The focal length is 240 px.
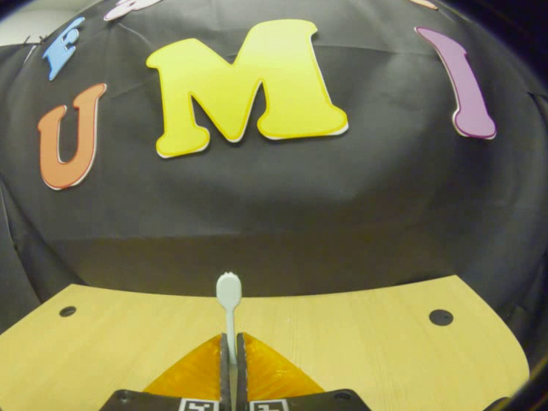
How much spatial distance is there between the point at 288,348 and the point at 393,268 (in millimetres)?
270

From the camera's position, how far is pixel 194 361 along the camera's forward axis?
0.089m

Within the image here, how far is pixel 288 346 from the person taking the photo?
297 millimetres

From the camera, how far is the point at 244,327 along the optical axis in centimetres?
35.2

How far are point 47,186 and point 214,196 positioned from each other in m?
0.494

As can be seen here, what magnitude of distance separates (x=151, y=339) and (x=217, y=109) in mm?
468

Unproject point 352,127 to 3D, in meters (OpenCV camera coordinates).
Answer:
(0.133, -0.151, 0.376)

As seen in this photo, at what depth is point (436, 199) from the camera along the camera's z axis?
38.6 centimetres

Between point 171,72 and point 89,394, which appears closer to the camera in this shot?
point 89,394

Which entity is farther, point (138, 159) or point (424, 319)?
point (138, 159)

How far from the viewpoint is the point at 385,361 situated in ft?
0.779

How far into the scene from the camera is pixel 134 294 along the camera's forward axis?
45.9cm

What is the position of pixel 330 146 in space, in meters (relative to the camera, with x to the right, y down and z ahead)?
(0.094, -0.111, 0.384)

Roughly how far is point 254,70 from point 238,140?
6.41 inches

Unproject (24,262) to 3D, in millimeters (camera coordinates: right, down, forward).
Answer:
(-708, 140, 400)

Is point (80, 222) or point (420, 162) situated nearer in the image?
point (420, 162)

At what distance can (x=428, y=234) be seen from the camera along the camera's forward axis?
40.4 centimetres

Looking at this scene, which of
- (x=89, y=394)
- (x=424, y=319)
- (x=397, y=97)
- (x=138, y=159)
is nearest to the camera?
(x=89, y=394)

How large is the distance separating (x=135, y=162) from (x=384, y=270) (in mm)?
550

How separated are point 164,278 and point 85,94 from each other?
23.21 inches

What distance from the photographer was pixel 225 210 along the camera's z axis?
0.424 metres

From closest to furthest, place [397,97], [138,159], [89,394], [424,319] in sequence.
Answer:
[89,394] < [424,319] < [397,97] < [138,159]

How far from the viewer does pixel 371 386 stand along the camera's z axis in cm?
19.7
